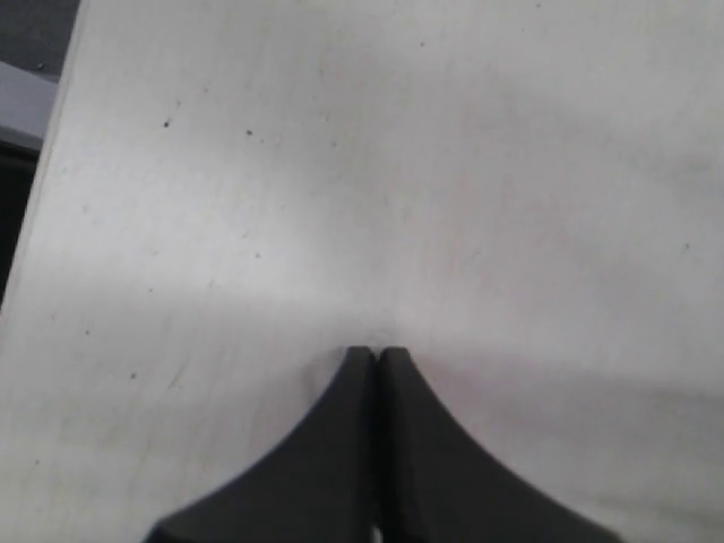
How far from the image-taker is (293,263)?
0.129 meters

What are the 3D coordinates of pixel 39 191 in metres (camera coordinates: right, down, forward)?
(-0.068, -0.012, 0.118)

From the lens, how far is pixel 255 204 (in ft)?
0.419

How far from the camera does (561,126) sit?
14.7 cm

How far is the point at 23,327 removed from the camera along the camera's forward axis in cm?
11.5

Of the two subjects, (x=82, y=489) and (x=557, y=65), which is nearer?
(x=82, y=489)

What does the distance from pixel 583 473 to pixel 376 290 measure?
0.069 meters

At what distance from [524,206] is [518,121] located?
2.2 centimetres

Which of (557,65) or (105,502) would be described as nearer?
(105,502)

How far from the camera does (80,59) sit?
0.401 feet

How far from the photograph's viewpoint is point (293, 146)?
0.430 ft

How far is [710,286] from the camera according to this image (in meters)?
0.151

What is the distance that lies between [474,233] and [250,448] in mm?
73

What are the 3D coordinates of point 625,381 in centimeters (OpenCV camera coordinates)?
(6.8, 3.4, 14.4)

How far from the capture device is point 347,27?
136 mm

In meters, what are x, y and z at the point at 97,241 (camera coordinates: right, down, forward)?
(-0.056, -0.002, 0.120)

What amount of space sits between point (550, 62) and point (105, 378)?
0.132 metres

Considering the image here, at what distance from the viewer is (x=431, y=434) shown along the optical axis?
82 mm

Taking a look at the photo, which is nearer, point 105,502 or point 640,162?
point 105,502

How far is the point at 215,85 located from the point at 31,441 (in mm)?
85
